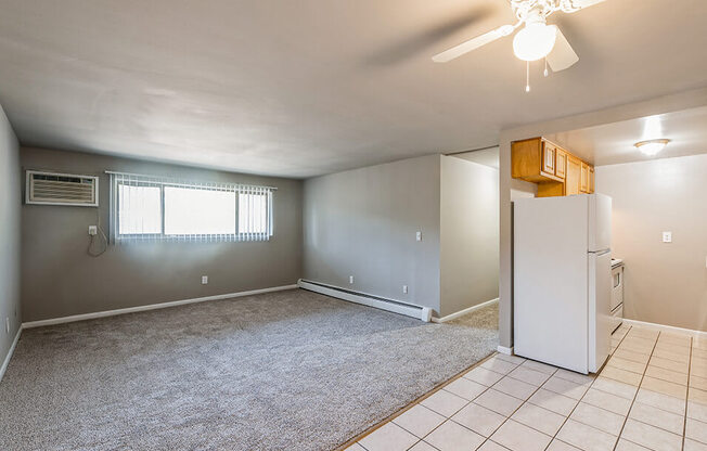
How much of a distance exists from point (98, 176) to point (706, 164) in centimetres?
755

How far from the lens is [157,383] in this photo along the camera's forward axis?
268 cm

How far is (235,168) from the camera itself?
5488 mm

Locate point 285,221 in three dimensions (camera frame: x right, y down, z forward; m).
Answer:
(-1.36, -0.08, 6.59)

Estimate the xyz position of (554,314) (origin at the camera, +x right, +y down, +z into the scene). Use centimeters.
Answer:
(184, 82, 299)

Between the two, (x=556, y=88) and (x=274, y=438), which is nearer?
(x=274, y=438)

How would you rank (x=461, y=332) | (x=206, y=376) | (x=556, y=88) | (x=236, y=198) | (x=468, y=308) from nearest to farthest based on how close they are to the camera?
1. (x=556, y=88)
2. (x=206, y=376)
3. (x=461, y=332)
4. (x=468, y=308)
5. (x=236, y=198)

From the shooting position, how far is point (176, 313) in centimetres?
473

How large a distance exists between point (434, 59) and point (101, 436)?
2837mm

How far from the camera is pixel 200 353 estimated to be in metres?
3.30

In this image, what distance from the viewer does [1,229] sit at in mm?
2801

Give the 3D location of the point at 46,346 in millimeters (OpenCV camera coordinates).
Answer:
(-3223, 1268, 3434)

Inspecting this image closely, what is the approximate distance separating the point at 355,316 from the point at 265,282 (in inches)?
93.2

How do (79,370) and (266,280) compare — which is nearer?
(79,370)

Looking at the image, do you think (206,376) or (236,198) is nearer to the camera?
(206,376)

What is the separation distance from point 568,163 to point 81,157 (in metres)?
6.14

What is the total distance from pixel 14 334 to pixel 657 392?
19.7ft

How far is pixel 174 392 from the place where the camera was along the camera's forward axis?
8.28 feet

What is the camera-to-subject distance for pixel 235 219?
19.4 ft

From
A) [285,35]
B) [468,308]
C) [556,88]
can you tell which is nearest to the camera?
[285,35]

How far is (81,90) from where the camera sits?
2410 millimetres

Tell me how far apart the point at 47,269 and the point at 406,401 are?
4.72 meters

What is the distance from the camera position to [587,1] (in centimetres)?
116
